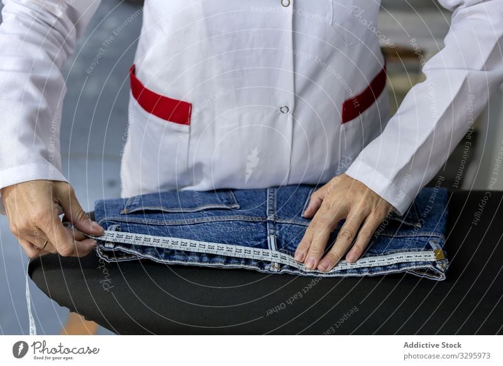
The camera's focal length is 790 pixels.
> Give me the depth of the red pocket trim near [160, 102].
I'd estimate 98.2 centimetres.
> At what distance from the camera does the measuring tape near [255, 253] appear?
About 87.0 centimetres.
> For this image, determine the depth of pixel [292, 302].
It's 83.3 centimetres away.
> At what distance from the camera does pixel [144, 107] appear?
I'd estimate 100.7 centimetres.
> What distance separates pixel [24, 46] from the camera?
About 87.7 centimetres.
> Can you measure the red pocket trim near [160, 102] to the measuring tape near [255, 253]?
They're about 24.0 centimetres apart.
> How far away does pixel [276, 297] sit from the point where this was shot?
Somewhere near 83.7 centimetres.
